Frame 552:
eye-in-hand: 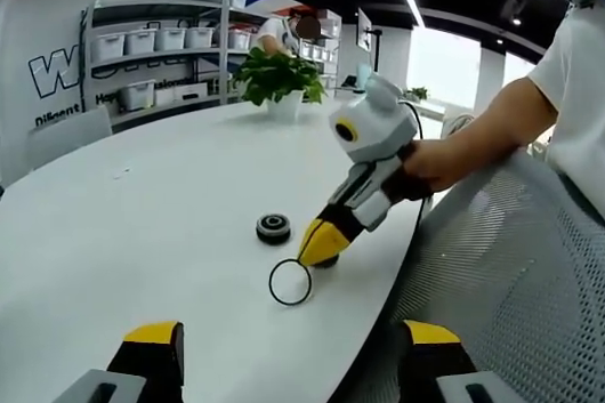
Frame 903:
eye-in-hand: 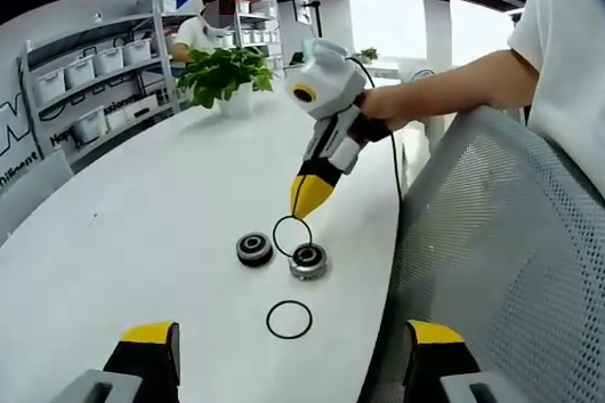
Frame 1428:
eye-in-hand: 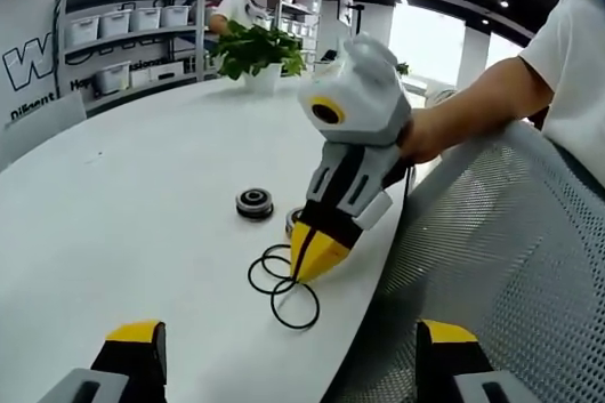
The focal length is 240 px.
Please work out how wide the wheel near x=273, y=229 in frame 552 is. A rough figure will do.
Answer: 4 cm
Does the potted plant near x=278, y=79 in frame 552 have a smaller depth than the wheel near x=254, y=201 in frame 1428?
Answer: no
